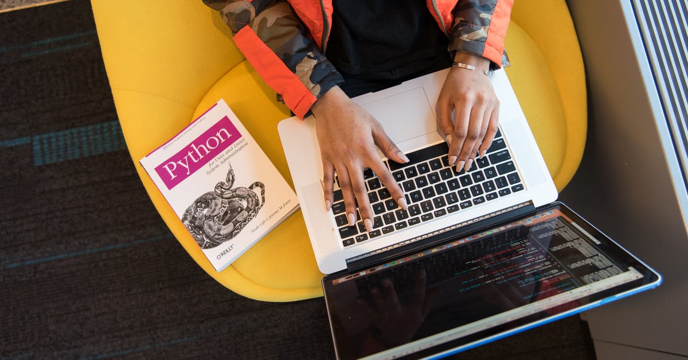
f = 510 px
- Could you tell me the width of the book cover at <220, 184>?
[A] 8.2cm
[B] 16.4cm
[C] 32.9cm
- B
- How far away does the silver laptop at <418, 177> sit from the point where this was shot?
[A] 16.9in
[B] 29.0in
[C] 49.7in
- B
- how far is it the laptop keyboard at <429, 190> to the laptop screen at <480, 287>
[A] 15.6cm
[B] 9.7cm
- A
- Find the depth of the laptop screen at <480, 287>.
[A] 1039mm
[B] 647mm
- B
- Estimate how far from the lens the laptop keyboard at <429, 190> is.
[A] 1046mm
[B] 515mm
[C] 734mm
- C
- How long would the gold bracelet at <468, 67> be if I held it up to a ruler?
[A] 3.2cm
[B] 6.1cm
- B
